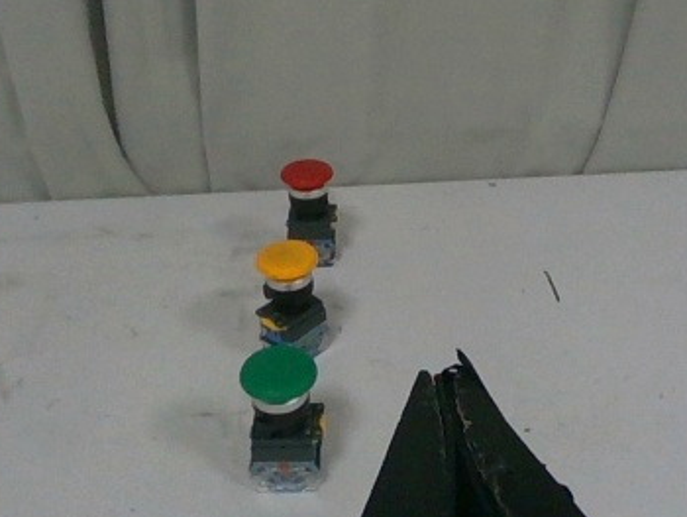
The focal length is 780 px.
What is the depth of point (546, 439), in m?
0.44
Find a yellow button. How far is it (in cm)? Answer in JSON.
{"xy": [291, 287], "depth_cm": 46.7}
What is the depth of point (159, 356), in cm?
51.2
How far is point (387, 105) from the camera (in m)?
0.64
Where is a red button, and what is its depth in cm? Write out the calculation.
Location: (307, 205)
Opposite edges: (287, 214), (336, 209)
Size in pixels = √((336 − 287)² + (214 − 209)²) = 49 px
Real size ≈ 3.6 cm
Distance from the camera = focal length × real size / size in pixels = 780 × 3.6 / 49 = 57.3 cm
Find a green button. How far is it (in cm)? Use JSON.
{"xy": [281, 417], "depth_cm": 38.1}
